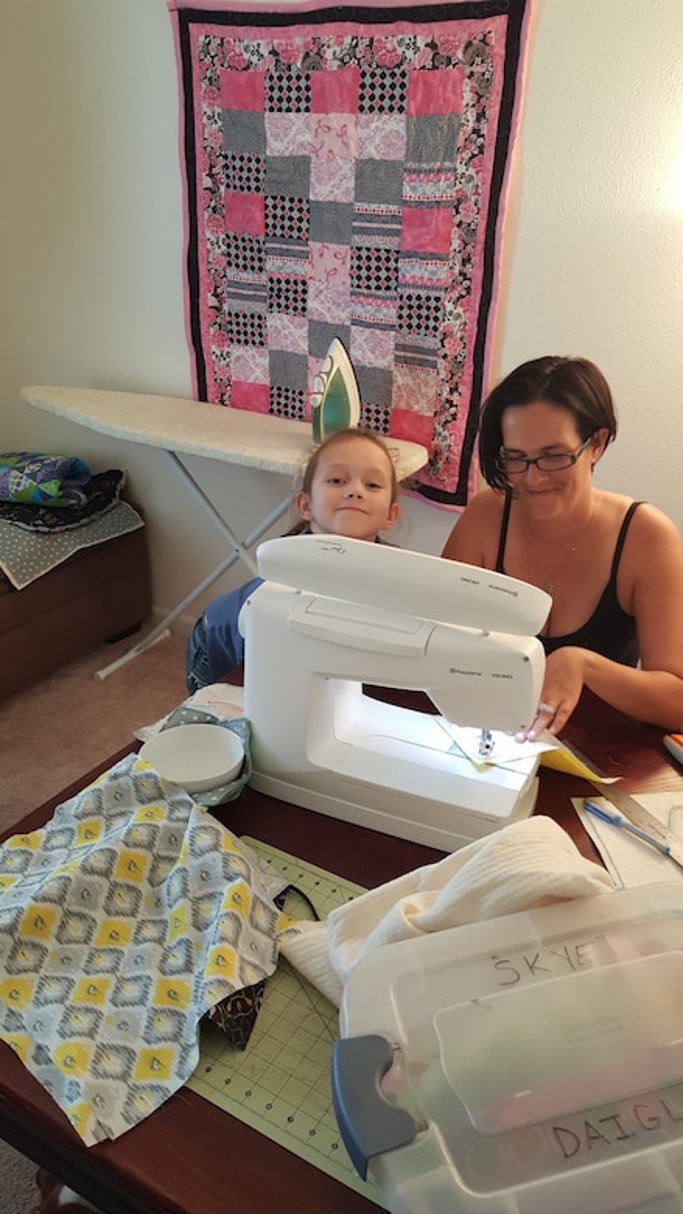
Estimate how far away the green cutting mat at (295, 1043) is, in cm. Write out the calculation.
Opposite edges: (245, 837), (378, 1202)
Real span ≈ 34.0 cm
Apparent span = √((378 - 245)² + (1202 - 837)²) = 388 px
Focal length ≈ 850 px
Distance from the camera = focal length × real span / apparent span = 850 × 34.0 / 388 = 74.5 cm
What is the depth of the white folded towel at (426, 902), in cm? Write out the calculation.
Opposite edges: (297, 972), (578, 849)
Real span ≈ 27.5 cm
Apparent span = √((578 - 297)² + (972 - 849)²) = 307 px
Distance from the camera = focal length × real span / apparent span = 850 × 27.5 / 307 = 76.1 cm
